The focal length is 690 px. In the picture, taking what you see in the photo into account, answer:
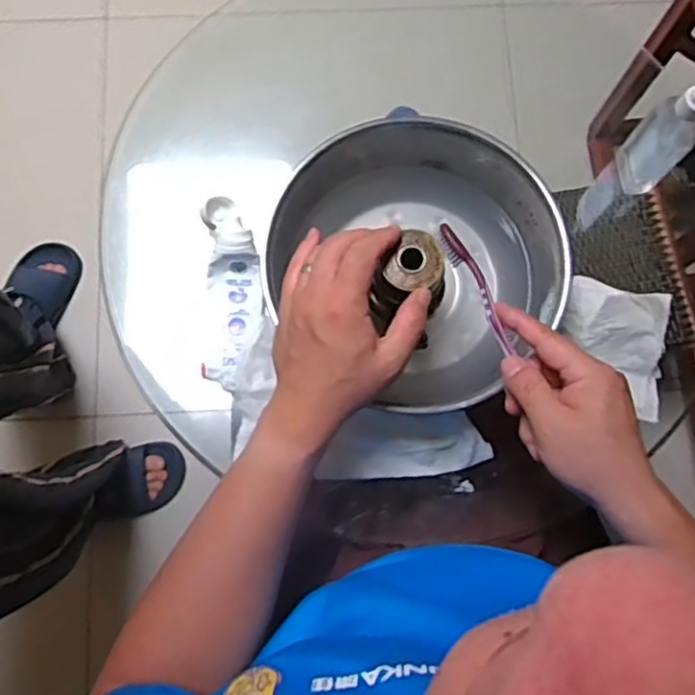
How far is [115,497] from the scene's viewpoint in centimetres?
114.2

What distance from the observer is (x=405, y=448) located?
0.59 m

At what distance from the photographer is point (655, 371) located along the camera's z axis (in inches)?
23.80

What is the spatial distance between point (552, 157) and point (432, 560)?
1.16m

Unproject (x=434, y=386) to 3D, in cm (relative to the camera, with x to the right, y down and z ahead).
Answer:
(7.2, 3.2, 57.1)

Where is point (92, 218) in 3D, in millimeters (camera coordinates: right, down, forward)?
(-461, -234, 1254)

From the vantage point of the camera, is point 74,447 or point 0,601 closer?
point 0,601

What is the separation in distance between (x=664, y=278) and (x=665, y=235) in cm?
6.8

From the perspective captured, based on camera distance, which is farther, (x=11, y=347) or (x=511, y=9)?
(x=511, y=9)

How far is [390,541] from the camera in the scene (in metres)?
0.60

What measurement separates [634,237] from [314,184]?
647 mm

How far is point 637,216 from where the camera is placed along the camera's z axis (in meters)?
1.05

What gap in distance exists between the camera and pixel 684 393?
120.8 centimetres

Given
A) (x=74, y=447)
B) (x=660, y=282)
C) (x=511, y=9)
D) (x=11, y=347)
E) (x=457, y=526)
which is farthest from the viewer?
(x=511, y=9)

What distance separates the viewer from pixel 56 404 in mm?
1208

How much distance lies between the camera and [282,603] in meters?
0.58

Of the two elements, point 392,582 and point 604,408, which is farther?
point 392,582

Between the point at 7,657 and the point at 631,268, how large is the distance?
120.7 cm

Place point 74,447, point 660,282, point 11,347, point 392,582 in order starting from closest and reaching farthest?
point 392,582 → point 11,347 → point 660,282 → point 74,447

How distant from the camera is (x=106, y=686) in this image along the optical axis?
18.22 inches

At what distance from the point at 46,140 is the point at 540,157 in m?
1.01

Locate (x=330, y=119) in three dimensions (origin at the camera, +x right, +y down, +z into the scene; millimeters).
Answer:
(-18, -238, 722)

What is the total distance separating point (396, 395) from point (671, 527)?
0.741 feet
